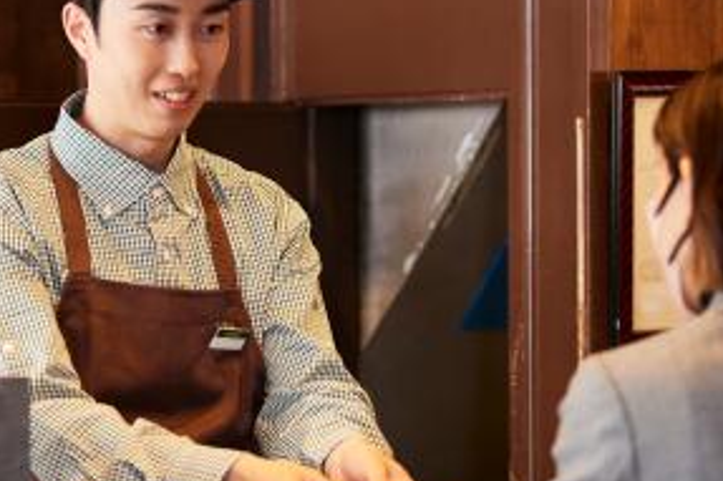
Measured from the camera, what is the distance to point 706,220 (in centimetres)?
223

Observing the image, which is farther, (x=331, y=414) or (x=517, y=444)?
(x=517, y=444)

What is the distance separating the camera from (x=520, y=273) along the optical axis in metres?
5.42

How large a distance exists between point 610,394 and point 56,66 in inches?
218

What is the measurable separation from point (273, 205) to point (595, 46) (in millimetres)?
1777

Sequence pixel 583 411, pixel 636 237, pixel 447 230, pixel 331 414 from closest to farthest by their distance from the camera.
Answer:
1. pixel 583 411
2. pixel 331 414
3. pixel 636 237
4. pixel 447 230

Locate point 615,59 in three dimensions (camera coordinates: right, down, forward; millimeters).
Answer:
(543, -387, 5225)

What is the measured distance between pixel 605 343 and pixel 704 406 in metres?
3.12

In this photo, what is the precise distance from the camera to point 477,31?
5529 millimetres

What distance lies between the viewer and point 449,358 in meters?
6.49

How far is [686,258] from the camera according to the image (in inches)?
89.7

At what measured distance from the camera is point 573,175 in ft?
17.5

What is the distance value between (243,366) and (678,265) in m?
1.31

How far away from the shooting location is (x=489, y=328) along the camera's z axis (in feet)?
21.3

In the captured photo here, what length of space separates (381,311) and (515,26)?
3.75 ft

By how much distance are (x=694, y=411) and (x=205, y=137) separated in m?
3.43

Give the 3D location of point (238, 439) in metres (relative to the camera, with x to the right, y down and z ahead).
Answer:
(-0.18, 0.29, 3.50)

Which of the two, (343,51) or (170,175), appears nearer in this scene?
(170,175)

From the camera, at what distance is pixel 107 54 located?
351 cm

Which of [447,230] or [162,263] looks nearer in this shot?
[162,263]

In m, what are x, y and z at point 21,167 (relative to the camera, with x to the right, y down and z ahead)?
(-0.48, -0.10, 3.44)

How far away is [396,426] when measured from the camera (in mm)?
6465

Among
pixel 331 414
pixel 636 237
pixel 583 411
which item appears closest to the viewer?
pixel 583 411
